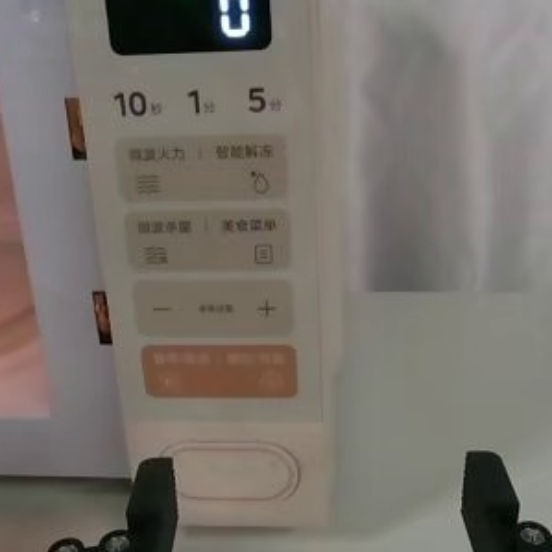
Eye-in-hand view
Question: Compute the real length of the orange key near (222, 370). A rough figure will do. Tell me briefly.
Answer: around 0.06 m

Question: How far would I have to move to get from the control panel near (198, 250) to the button near (229, 471) in a straight line? A rough figure will do. Tell me briefly.
Answer: 0.10 m

Question: What distance separates the button near (229, 471) from the camera? A rough figure will do. Tell me briefly.
Answer: Approximately 0.29 m.

